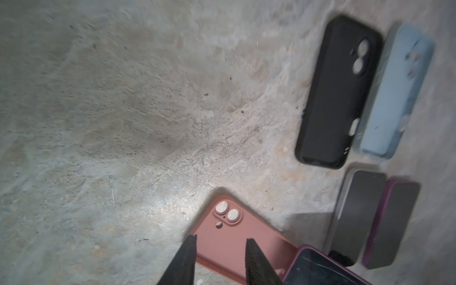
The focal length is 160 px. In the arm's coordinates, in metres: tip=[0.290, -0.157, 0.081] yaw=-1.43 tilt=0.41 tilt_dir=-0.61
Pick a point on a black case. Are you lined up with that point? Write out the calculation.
Black case: at (338, 98)
Spot straight below the gripper: (197, 192)
Gap right in the image: about 0.163 m
Gap up in the image: about 0.091 m
Image right, in the arm's axes = (cos(yaw), sin(yaw)) = (cos(-1.43), sin(-1.43)) = (0.140, -0.990)
Image up, in the arm's axes = (-sin(yaw), cos(yaw)) = (0.990, 0.140)
Move = gap right * image right + gap up * image up = 0.163 * (0.140, -0.990) + 0.091 * (0.990, 0.140) = (0.113, -0.149) m
Goal = tip + move = (0.290, -0.157) + (0.113, -0.149) = (0.403, -0.306) m
Distance to move = sqrt(0.113^2 + (-0.149)^2) = 0.187 m
Lined up (within 0.02 m)? 0.187 >= 0.02, so no
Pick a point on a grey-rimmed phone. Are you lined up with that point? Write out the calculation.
Grey-rimmed phone: at (357, 214)
Spot straight below the gripper: (197, 192)
Gap right in the image: about 0.226 m
Gap up in the image: about -0.055 m
Image right, in the arm's axes = (cos(yaw), sin(yaw)) = (cos(-1.43), sin(-1.43)) = (0.140, -0.990)
Image up, in the arm's axes = (-sin(yaw), cos(yaw)) = (0.990, 0.140)
Move = gap right * image right + gap up * image up = 0.226 * (0.140, -0.990) + (-0.055) * (0.990, 0.140) = (-0.023, -0.231) m
Goal = tip + move = (0.290, -0.157) + (-0.023, -0.231) = (0.267, -0.388) m
Distance to move = sqrt((-0.023)^2 + (-0.231)^2) = 0.232 m
Lined up (within 0.02 m)? 0.232 >= 0.02, so no
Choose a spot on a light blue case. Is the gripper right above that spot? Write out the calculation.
Light blue case: at (395, 98)
Spot straight below the gripper: (197, 192)
Gap right in the image: about 0.261 m
Gap up in the image: about 0.094 m
Image right, in the arm's axes = (cos(yaw), sin(yaw)) = (cos(-1.43), sin(-1.43)) = (0.140, -0.990)
Image up, in the arm's axes = (-sin(yaw), cos(yaw)) = (0.990, 0.140)
Move = gap right * image right + gap up * image up = 0.261 * (0.140, -0.990) + 0.094 * (0.990, 0.140) = (0.130, -0.245) m
Goal = tip + move = (0.290, -0.157) + (0.130, -0.245) = (0.420, -0.402) m
Distance to move = sqrt(0.130^2 + (-0.245)^2) = 0.277 m
Lined up (within 0.02 m)? 0.277 >= 0.02, so no
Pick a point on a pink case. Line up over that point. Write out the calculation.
Pink case: at (246, 227)
Spot straight below the gripper: (197, 192)
Gap right in the image: about 0.057 m
Gap up in the image: about -0.047 m
Image right, in the arm's axes = (cos(yaw), sin(yaw)) = (cos(-1.43), sin(-1.43)) = (0.140, -0.990)
Image up, in the arm's axes = (-sin(yaw), cos(yaw)) = (0.990, 0.140)
Move = gap right * image right + gap up * image up = 0.057 * (0.140, -0.990) + (-0.047) * (0.990, 0.140) = (-0.039, -0.063) m
Goal = tip + move = (0.290, -0.157) + (-0.039, -0.063) = (0.251, -0.220) m
Distance to move = sqrt((-0.039)^2 + (-0.063)^2) = 0.074 m
Lined up already (within 0.02 m)? 0.074 >= 0.02, so no
